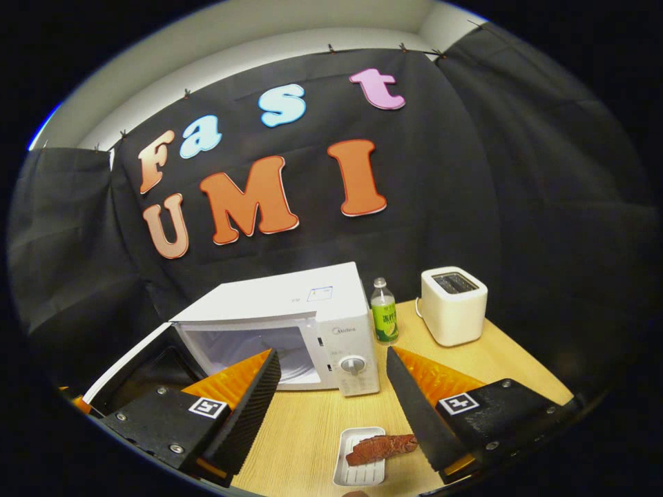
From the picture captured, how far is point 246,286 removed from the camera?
57.9cm

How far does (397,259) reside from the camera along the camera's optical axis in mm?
819

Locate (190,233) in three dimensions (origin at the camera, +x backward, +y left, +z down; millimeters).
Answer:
(-814, 614, -77)

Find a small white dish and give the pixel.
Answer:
(361, 464)

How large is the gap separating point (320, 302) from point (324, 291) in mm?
56

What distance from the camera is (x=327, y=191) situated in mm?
774

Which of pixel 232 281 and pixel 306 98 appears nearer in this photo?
pixel 306 98

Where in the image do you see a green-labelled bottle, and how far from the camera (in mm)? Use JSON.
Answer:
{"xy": [383, 314], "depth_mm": 535}

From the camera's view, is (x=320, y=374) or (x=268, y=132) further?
(x=268, y=132)

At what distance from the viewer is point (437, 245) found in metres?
0.80

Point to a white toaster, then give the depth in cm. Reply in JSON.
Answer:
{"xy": [454, 305], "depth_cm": 44.1}

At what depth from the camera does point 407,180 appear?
29.70 inches

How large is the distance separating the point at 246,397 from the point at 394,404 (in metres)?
0.41

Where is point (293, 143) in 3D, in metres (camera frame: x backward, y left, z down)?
(-0.726, 0.139, -0.443)

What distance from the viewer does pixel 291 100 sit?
26.92 inches

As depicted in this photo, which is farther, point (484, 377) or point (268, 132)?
point (268, 132)

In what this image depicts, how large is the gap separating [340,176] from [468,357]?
2.526 feet

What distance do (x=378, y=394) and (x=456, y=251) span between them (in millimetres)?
679

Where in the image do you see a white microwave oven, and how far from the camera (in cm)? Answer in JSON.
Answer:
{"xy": [300, 310], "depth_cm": 36.8}

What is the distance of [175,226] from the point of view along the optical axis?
2.659ft

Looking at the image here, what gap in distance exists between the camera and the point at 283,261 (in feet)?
2.73
